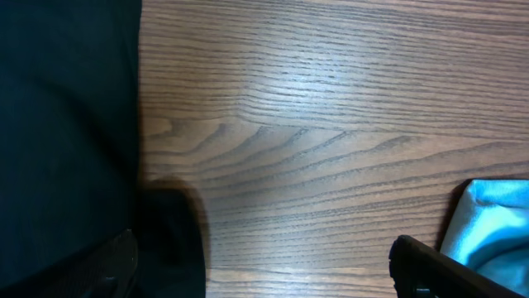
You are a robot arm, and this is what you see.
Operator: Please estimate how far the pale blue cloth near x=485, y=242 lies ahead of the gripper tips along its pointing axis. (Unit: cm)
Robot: 8.7 cm
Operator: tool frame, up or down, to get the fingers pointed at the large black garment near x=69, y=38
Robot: up
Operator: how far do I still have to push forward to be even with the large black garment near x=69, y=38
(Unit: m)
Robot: 0.108 m
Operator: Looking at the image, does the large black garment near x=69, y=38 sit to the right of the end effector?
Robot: no
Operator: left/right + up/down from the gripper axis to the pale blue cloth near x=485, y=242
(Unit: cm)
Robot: 17.5 cm to the right, 8.7 cm down
